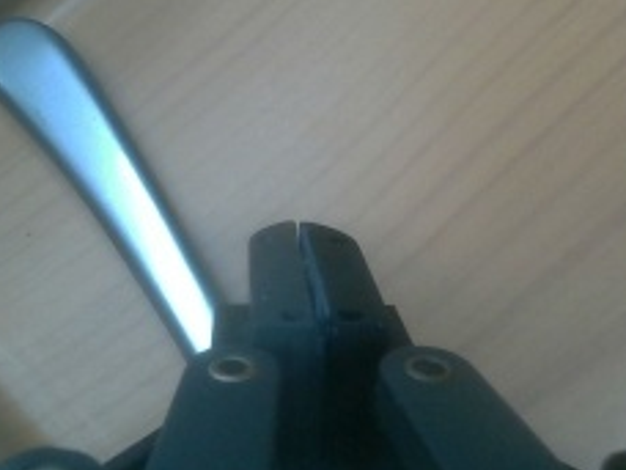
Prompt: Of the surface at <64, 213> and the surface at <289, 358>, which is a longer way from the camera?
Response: The surface at <64, 213>

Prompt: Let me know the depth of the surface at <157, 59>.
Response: 121 millimeters

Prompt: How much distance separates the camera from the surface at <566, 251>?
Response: 121 millimeters

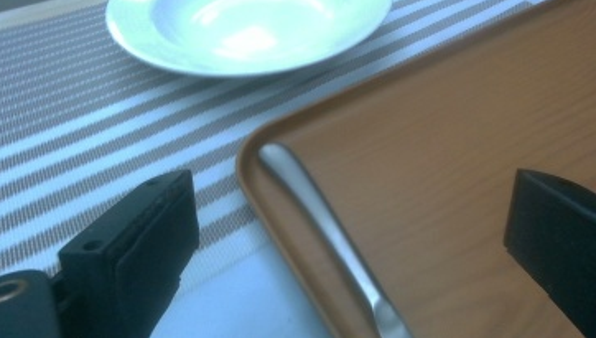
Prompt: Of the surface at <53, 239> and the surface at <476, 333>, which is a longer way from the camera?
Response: The surface at <53, 239>

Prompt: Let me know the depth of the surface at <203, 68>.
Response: 215 millimeters

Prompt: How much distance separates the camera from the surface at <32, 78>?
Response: 270 millimeters

